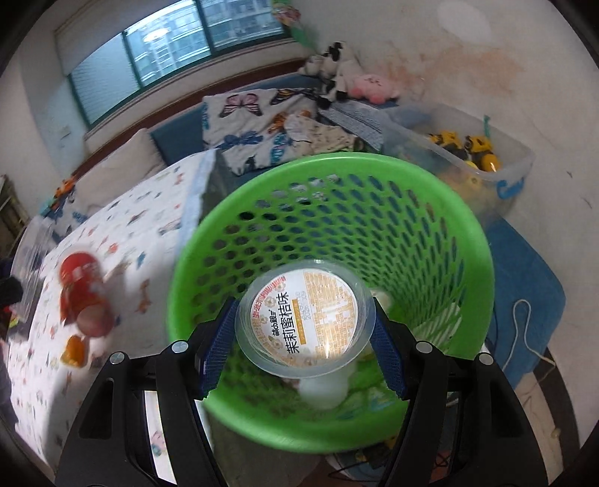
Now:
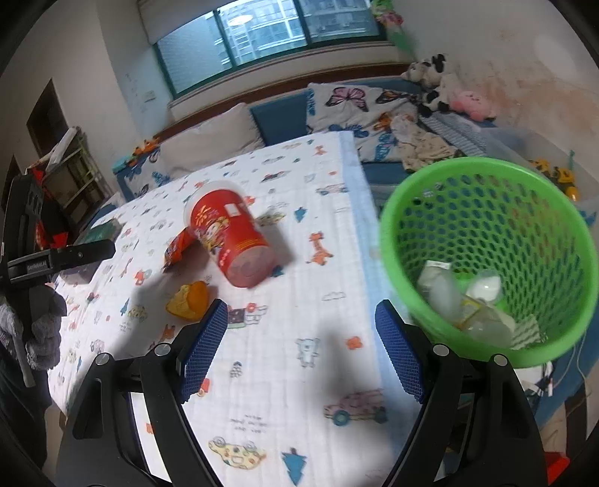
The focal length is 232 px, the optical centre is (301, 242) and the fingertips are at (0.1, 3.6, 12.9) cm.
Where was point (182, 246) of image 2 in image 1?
[64, 305]
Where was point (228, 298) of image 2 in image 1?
[93, 347]
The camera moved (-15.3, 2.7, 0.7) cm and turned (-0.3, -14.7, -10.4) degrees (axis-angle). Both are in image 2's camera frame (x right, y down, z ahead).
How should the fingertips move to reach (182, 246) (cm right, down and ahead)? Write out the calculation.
Same point in image 1: (64, 305)
Lens distortion: too large to triangulate
Depth by eye ≈ 26.6 cm
Right of the camera ≈ -15.1 cm
Down from the camera ≈ 0.6 cm
Offset = (right, down, depth) - fingertips = (-15.1, 0.6, 26.6) - (0.1, 3.6, 12.9) = (-15.2, -3.0, 13.7) cm
Is that point where the fingertips would close? no
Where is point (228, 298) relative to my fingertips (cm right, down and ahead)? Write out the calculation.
Same point in image 1: (93, 347)
Lens distortion: too large to triangulate
Depth by eye ≈ 24.0 cm
Right of the camera ≈ -8.0 cm
Down from the camera ≈ 6.2 cm
Offset = (right, down, depth) - fingertips = (-8.0, 6.2, 24.0) - (0.1, 3.6, 12.9) = (-8.1, 2.6, 11.1) cm
Is that point where the fingertips would close? no
